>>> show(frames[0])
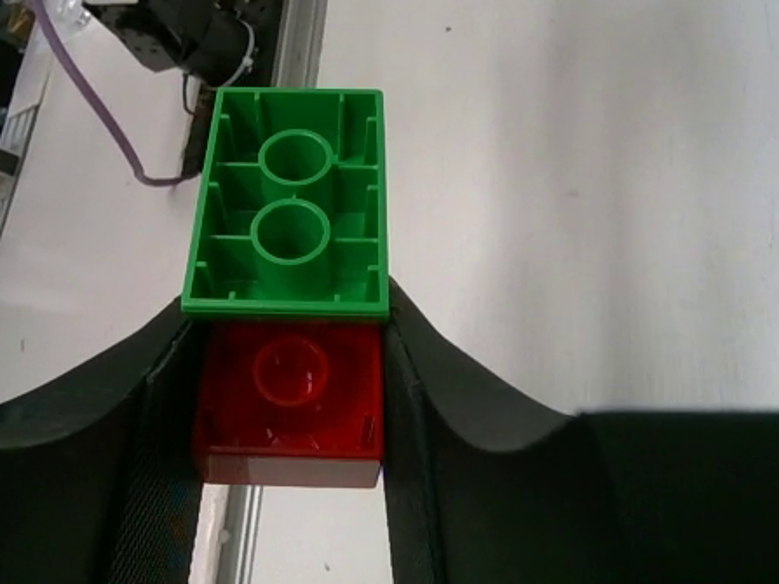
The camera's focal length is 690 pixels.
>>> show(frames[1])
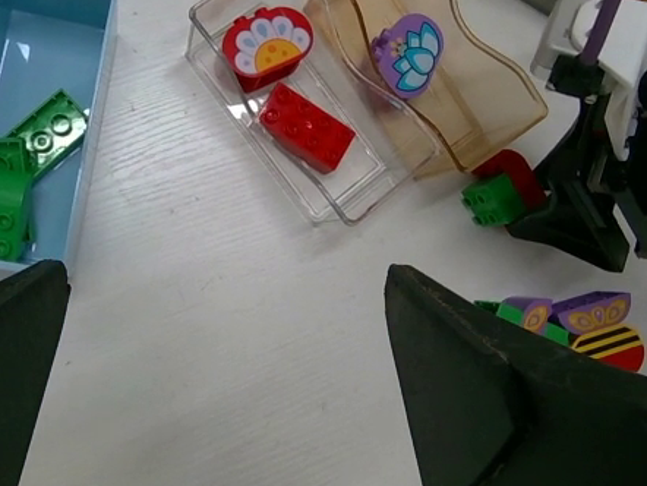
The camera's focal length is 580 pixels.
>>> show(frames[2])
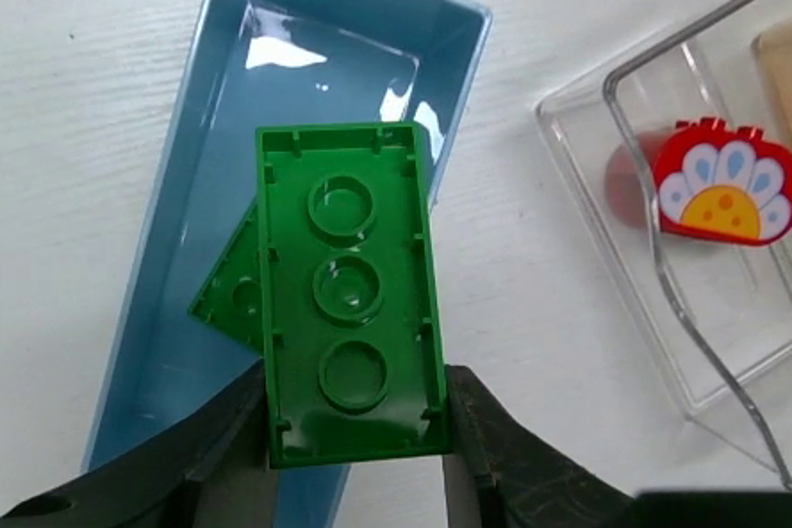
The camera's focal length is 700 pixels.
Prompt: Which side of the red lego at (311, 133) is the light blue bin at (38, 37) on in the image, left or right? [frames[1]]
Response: left

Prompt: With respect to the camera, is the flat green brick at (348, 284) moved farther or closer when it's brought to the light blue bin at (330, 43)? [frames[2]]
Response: farther

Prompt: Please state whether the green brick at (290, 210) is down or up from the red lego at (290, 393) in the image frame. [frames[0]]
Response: up

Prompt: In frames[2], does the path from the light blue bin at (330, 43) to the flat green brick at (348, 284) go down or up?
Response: down

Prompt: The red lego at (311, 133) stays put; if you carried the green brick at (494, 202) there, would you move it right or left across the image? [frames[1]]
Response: left

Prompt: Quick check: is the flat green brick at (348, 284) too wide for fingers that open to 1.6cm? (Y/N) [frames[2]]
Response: Y

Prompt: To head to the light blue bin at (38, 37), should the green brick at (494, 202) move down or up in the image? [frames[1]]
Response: up

